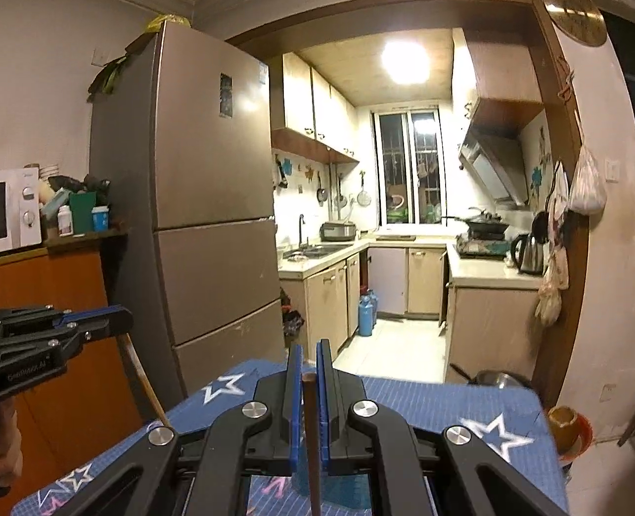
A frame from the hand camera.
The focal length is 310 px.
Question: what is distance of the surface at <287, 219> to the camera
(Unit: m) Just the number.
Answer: 2.613

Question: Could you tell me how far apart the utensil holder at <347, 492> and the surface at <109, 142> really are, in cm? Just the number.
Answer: 125.1

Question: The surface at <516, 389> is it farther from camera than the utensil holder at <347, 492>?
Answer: yes

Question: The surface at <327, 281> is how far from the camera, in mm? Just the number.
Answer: 1954

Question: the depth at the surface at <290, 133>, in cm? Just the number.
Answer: 197.2

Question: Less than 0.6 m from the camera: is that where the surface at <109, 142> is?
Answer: no

